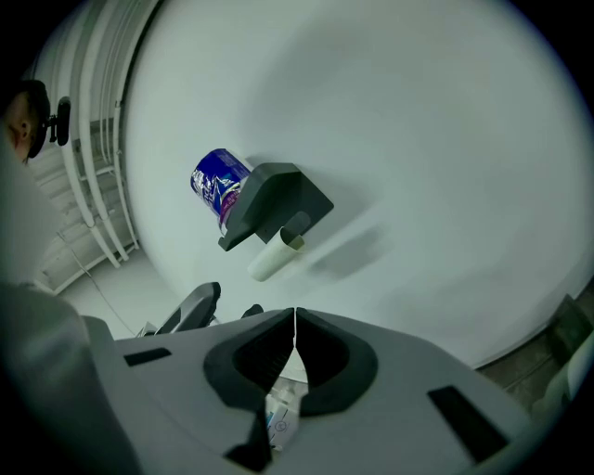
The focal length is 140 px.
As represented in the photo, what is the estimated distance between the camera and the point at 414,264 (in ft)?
0.66

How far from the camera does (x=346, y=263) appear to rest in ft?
0.83

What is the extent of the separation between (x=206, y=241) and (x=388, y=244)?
50.6 cm

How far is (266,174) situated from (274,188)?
0.05m

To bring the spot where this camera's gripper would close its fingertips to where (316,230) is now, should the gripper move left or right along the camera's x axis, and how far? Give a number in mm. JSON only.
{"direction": "right", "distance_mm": 41}

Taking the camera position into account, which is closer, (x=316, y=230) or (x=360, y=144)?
(x=360, y=144)

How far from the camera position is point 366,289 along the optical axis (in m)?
0.26

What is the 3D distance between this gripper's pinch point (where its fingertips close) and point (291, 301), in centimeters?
29.7

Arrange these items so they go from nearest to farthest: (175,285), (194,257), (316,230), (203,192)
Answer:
1. (203,192)
2. (316,230)
3. (194,257)
4. (175,285)

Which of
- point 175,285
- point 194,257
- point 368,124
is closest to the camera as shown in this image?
point 368,124

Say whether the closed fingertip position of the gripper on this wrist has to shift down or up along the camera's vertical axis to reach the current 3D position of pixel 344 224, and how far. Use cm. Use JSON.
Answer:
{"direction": "up", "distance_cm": 7.6}

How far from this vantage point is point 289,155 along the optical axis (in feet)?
0.68

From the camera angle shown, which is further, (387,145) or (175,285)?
(175,285)

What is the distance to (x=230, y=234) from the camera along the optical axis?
0.673 feet

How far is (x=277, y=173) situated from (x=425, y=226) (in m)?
0.23

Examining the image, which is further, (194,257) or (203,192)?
(194,257)

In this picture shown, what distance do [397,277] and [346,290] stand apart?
108 mm

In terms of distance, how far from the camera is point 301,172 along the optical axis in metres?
0.21

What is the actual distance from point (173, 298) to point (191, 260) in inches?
67.80

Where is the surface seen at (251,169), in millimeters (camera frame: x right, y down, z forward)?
(-86, -129, 240)

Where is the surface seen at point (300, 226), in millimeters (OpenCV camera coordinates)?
(4, -14, 168)

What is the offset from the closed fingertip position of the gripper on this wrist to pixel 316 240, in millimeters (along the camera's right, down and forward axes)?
(44, -48, 151)

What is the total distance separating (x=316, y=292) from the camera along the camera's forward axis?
0.32 meters

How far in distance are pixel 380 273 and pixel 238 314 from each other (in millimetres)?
667

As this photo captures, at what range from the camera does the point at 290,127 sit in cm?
18.3

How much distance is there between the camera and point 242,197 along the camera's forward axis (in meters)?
0.16

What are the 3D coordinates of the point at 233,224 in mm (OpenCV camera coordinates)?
(-92, -21, 192)
